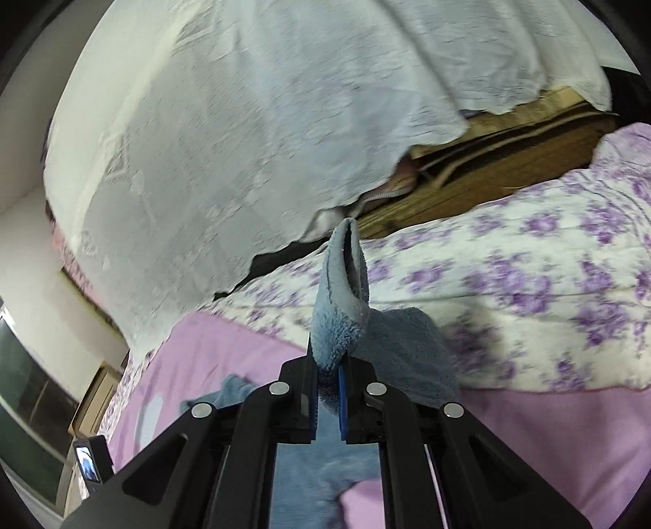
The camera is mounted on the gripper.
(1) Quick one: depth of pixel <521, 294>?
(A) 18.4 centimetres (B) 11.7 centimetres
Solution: (A)
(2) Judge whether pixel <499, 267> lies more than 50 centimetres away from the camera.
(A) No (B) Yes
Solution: (A)
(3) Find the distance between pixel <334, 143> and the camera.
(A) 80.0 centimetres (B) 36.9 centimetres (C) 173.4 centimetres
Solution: (B)
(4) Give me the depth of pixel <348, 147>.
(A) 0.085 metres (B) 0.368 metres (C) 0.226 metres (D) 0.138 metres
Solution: (B)
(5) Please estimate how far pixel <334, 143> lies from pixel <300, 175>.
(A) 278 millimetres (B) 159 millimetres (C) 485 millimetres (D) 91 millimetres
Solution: (D)
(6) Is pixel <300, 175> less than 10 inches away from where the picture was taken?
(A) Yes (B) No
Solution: (B)
